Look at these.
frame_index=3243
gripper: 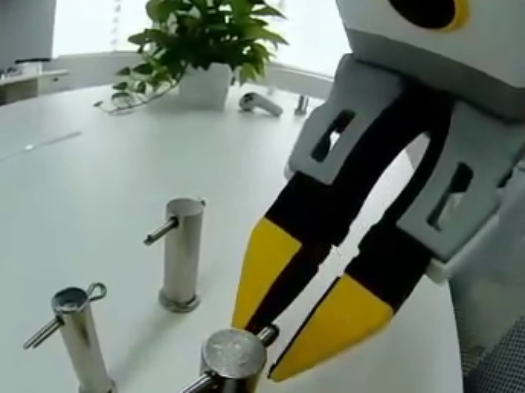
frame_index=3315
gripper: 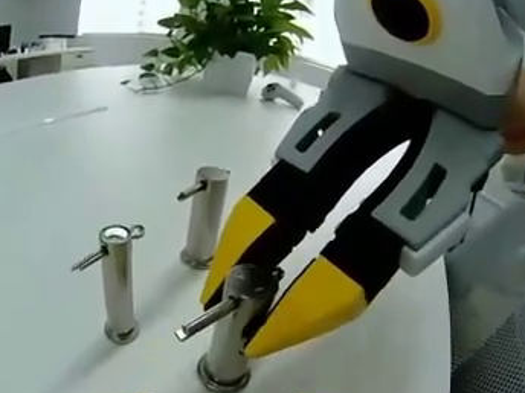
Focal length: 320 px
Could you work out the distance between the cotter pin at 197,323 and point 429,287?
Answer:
0.248 m
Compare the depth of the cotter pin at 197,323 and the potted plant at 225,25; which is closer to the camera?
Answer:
the cotter pin
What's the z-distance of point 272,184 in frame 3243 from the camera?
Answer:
0.395 m
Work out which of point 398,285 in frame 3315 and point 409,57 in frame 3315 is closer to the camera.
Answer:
point 409,57 in frame 3315
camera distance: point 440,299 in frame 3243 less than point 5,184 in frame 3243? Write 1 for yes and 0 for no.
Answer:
1
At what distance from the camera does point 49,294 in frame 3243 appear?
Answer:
0.163 m
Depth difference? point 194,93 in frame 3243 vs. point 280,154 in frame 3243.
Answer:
0.261 m
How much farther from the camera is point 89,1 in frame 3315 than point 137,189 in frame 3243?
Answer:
2.650 m
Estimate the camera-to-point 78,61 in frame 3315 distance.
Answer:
2.581 m
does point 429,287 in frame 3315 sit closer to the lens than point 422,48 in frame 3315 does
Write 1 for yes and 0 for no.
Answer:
0
